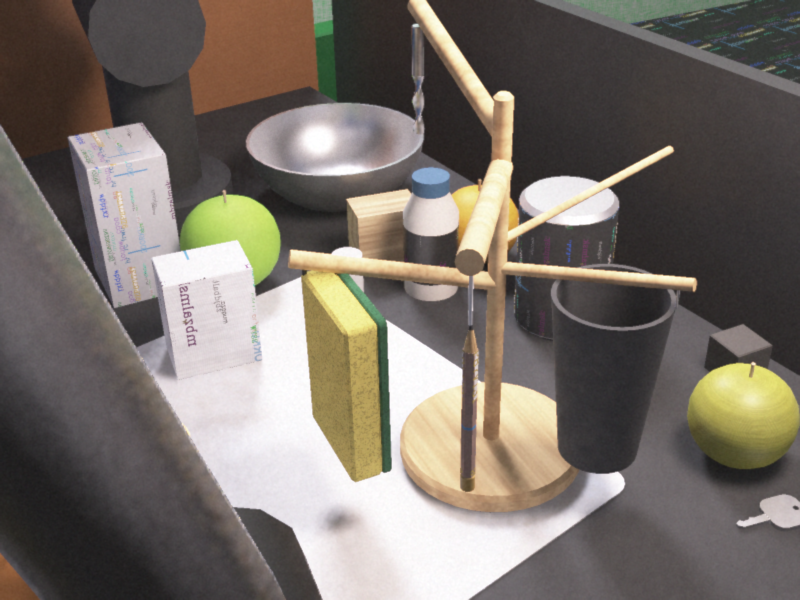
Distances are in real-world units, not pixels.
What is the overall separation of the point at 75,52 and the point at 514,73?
464mm

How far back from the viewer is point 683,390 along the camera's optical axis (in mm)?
751

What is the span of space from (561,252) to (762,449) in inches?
7.96

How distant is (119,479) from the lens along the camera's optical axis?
300 millimetres

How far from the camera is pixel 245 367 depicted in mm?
783

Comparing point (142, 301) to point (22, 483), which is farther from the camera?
point (142, 301)

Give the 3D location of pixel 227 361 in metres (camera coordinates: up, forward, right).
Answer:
(-0.046, 0.778, -0.130)

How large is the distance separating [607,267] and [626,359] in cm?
6.8

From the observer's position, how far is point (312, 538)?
63.3 centimetres

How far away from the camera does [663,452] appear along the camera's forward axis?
0.695 m

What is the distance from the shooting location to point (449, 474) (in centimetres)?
65.9

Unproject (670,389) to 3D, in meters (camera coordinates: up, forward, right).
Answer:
(-0.065, 0.753, 0.197)

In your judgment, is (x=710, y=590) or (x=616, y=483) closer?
(x=710, y=590)

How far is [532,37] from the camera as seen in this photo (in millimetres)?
970

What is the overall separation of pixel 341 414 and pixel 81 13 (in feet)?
1.573

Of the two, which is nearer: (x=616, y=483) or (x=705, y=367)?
(x=616, y=483)

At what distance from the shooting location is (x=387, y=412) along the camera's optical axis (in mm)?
594
